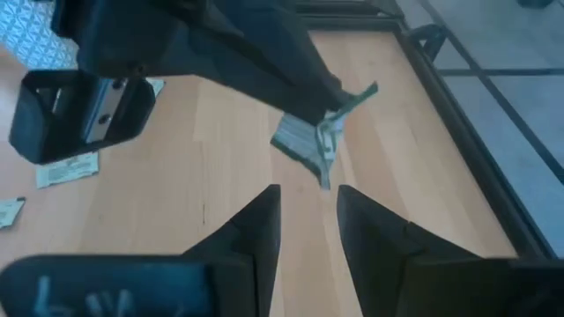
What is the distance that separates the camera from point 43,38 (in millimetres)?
358

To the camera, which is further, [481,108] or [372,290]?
[481,108]

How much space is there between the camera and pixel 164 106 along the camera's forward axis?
380 mm

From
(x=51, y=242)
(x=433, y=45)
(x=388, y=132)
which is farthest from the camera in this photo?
(x=433, y=45)

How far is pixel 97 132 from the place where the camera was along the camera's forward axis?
0.136 m

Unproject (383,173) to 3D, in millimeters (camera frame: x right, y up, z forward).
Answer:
(121, -20, 337)

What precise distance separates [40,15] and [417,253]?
468mm

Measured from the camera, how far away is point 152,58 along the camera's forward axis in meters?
0.102

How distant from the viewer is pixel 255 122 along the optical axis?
0.373 metres

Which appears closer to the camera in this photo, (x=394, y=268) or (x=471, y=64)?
(x=394, y=268)

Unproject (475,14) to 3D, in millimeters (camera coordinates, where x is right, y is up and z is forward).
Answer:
(1684, 1239, 2451)

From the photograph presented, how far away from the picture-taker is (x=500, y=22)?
238.9 cm

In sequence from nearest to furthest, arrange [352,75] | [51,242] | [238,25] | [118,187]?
[238,25], [51,242], [118,187], [352,75]

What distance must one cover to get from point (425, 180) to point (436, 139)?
0.073m

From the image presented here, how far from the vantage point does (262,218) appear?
3.04 inches

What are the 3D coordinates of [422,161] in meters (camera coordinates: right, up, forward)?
(0.174, -0.005, 0.351)

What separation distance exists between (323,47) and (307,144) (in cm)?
42.2

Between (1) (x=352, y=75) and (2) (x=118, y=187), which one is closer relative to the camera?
(2) (x=118, y=187)

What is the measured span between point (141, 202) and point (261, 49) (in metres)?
0.261

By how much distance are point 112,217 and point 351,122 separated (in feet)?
0.986

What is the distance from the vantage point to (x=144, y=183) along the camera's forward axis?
0.311 meters

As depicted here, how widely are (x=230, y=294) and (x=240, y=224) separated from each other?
3.2 cm

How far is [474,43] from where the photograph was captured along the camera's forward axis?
2.173m
